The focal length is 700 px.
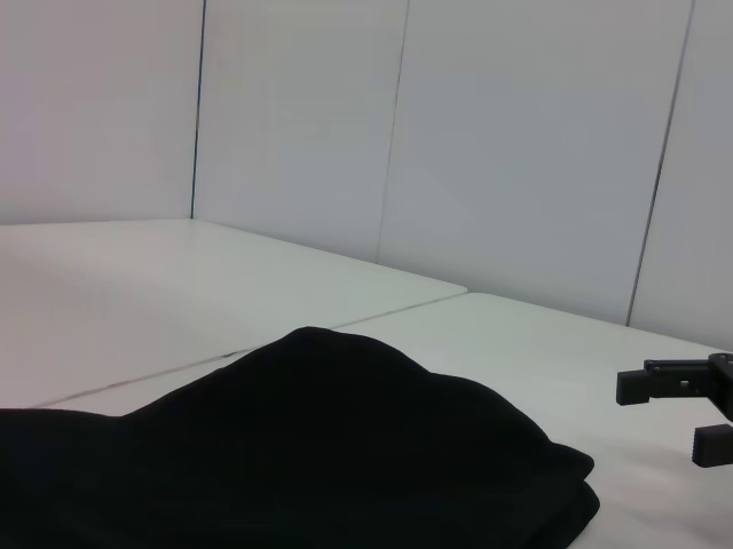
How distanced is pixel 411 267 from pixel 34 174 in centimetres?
55.6

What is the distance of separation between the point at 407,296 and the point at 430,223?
0.577 feet

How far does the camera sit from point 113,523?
32.7 centimetres

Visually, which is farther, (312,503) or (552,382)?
(552,382)

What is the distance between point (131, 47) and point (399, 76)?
0.41m

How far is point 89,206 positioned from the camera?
1079 millimetres

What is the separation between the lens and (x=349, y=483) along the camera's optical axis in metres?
0.39

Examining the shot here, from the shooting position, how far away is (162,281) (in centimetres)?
78.1

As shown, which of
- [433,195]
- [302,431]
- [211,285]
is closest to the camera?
[302,431]

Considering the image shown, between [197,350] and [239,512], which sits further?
[197,350]

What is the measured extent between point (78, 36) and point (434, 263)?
1.981 ft

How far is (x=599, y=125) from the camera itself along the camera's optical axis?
86.3 centimetres

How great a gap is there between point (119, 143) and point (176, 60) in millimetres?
167

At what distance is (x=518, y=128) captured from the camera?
918mm

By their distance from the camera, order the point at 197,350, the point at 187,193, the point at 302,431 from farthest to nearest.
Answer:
the point at 187,193 → the point at 197,350 → the point at 302,431

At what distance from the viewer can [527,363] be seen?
25.98 inches

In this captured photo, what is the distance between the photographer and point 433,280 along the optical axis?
0.98 metres

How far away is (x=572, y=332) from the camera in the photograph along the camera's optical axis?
31.23 inches

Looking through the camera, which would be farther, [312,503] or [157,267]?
[157,267]

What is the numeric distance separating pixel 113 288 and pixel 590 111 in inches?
23.56

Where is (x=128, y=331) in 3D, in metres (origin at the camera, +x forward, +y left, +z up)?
(0.607, 0.199, -0.045)

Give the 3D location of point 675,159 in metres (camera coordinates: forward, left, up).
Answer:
(0.824, -0.370, 0.140)

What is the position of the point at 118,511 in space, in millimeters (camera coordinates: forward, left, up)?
(335, 114, -111)
